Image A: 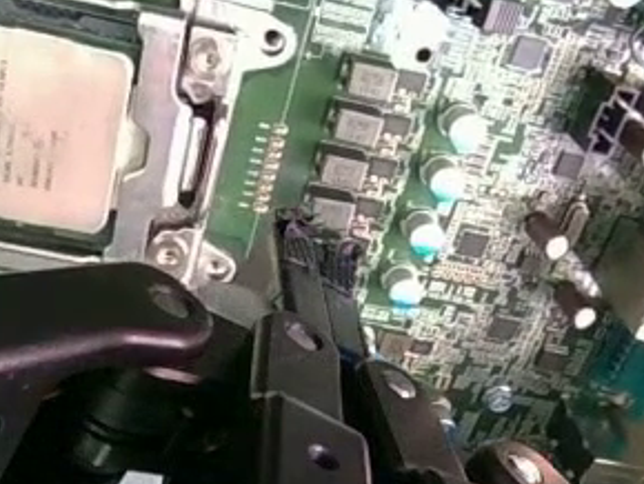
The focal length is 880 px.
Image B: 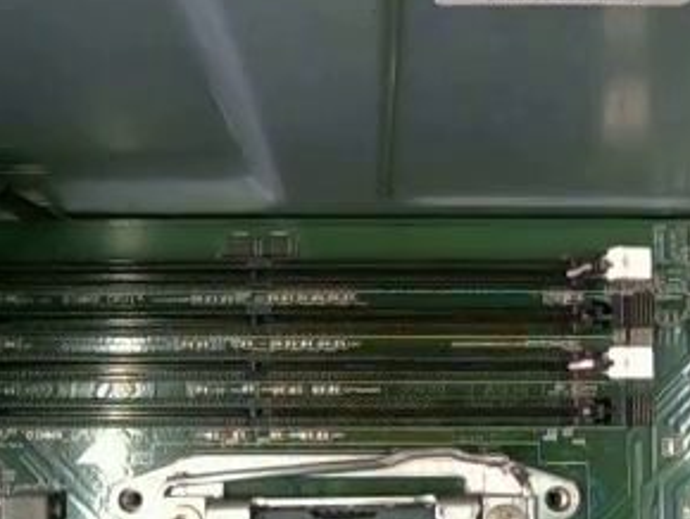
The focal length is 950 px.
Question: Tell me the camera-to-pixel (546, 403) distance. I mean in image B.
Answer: approximately 20 centimetres

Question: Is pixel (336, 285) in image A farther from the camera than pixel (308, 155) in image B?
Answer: no

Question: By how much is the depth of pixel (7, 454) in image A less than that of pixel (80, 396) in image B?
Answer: 11 centimetres

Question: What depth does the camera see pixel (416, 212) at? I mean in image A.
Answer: approximately 21 centimetres

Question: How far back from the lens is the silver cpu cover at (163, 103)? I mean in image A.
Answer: approximately 19 centimetres

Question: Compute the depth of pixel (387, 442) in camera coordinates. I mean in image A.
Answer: approximately 11 centimetres

